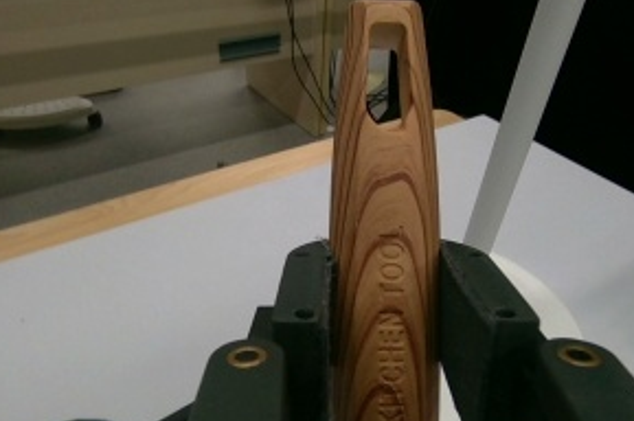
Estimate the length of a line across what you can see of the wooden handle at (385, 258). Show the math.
True span ≈ 2.0 cm
Edges: (336, 258), (437, 258)
Span in pixels = 437 - 336 = 101 px
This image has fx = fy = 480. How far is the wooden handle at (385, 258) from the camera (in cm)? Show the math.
Depth = focal length · true span / span in pixels = 480 · 2.0 / 101 = 9.5 cm
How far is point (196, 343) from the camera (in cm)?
35.0
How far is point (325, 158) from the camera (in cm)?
59.2
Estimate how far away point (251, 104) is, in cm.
209.3
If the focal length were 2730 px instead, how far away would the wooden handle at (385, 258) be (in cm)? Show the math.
Depth = focal length · true span / span in pixels = 2730 · 2.0 / 101 = 54.1 cm
